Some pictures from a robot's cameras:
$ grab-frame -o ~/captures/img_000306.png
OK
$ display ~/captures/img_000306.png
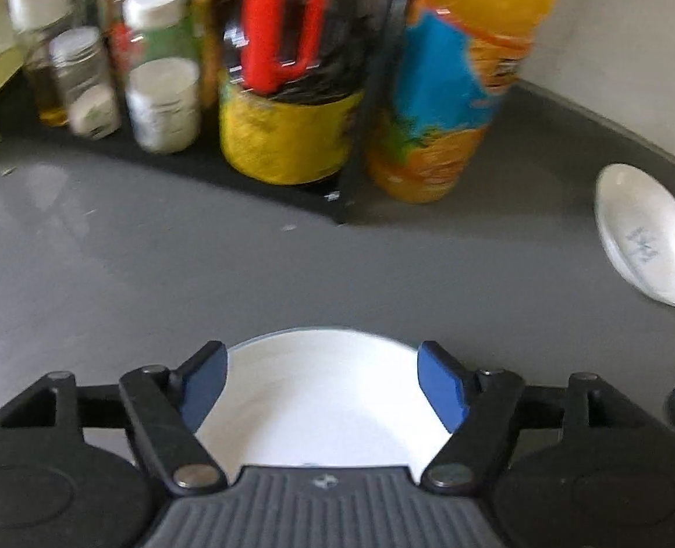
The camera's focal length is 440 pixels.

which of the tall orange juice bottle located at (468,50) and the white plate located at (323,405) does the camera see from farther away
The white plate.
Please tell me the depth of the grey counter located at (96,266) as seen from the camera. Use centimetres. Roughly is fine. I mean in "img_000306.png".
Around 28 centimeters.
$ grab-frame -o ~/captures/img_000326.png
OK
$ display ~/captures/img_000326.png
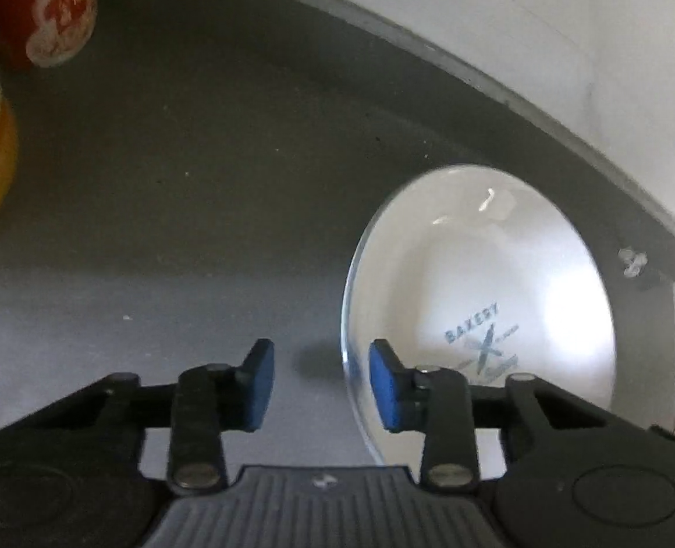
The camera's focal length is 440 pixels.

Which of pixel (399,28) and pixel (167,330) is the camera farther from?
Pixel (399,28).
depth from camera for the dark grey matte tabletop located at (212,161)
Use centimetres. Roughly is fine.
Around 18 centimeters.
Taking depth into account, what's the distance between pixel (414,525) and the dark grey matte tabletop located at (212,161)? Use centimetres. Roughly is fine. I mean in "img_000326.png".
Around 17 centimeters.
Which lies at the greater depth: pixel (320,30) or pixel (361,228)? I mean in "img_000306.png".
Pixel (361,228).
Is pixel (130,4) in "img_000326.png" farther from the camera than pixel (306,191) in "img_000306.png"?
No.
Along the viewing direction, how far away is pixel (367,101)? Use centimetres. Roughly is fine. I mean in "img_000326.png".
Around 22 centimeters.
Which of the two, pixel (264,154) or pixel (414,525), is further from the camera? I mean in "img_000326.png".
Pixel (264,154).
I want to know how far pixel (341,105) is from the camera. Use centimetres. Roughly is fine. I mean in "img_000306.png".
Around 26 centimeters.
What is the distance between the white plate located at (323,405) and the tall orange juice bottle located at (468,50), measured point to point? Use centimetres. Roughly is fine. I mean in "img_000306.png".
Around 23 centimeters.
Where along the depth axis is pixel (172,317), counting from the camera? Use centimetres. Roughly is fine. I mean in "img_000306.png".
Around 27 centimeters.
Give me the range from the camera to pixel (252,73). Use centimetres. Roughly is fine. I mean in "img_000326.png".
Around 20 centimeters.
